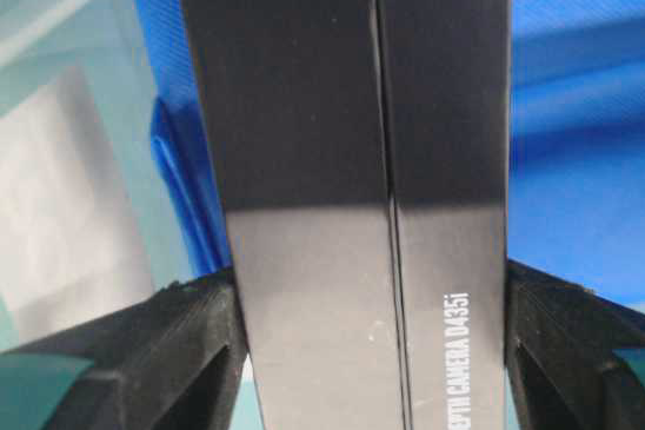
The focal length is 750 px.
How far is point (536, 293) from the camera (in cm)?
13.1
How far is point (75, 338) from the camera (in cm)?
11.2
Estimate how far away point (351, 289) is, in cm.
13.9
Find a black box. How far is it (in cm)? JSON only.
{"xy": [286, 54], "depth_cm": 11.7}
